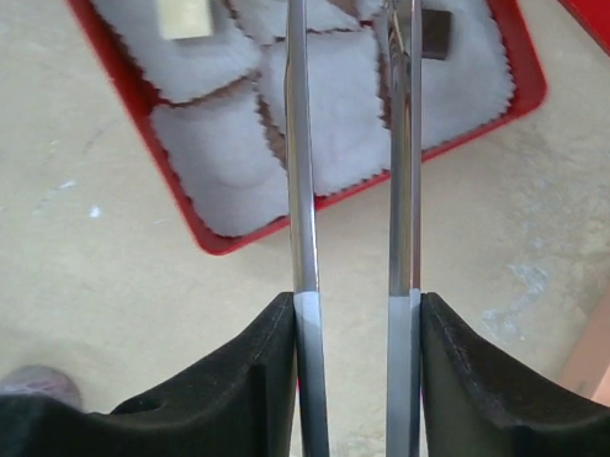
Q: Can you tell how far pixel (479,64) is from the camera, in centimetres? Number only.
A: 31.2
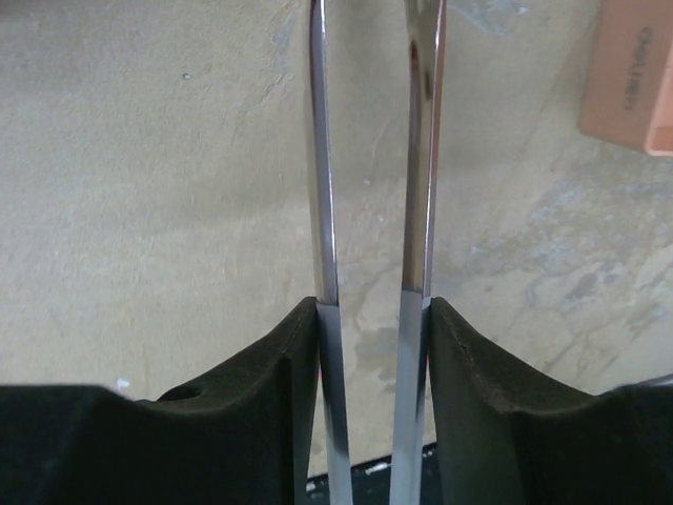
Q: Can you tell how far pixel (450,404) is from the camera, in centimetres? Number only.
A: 9.3
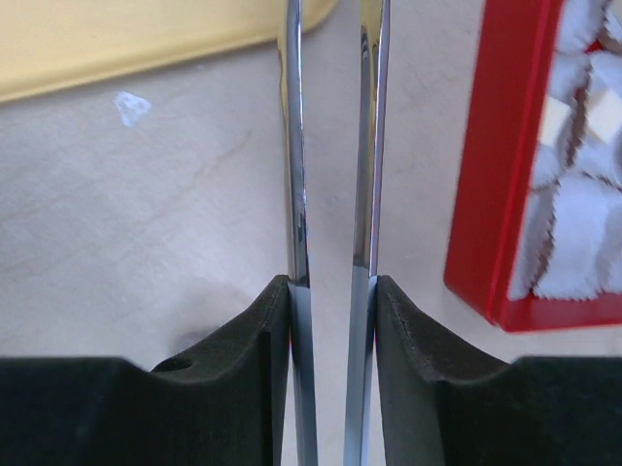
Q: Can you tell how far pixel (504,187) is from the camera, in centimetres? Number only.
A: 22.6
